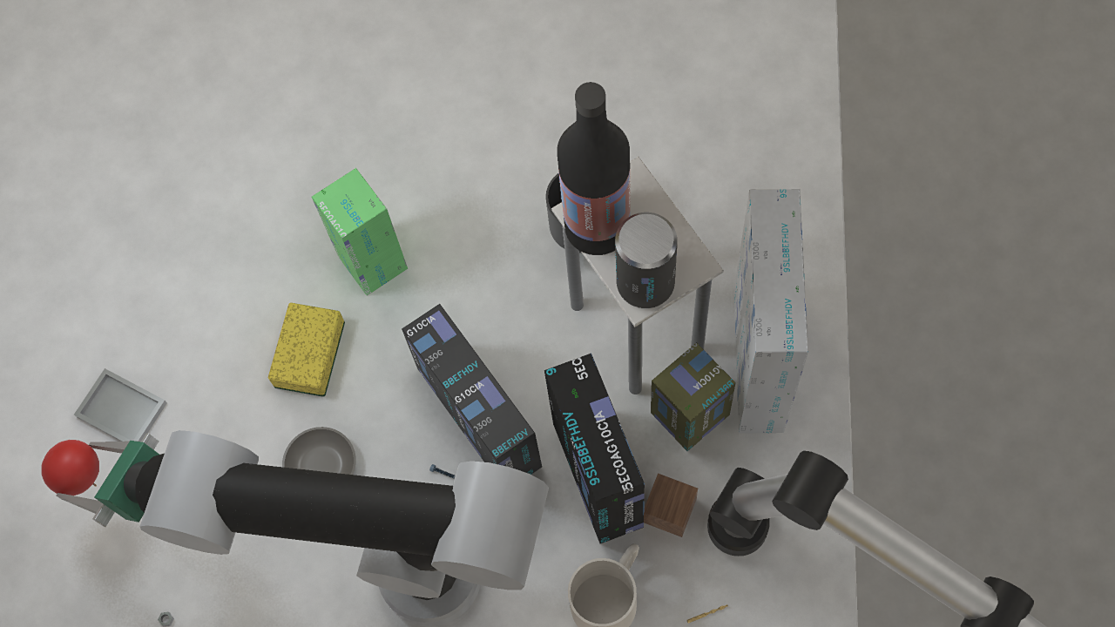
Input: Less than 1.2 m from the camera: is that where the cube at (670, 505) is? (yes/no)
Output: No.
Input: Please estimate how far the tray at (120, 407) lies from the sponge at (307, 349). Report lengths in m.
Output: 0.26 m.
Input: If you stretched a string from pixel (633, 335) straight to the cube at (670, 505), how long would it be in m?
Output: 0.23 m.
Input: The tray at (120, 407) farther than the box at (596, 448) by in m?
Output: 0.27 m.
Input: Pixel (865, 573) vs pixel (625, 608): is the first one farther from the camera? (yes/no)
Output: Yes.
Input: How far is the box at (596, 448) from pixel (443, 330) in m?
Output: 0.26 m.
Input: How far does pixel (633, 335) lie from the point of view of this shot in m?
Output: 1.80 m.
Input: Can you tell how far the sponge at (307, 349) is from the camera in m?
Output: 2.01 m.
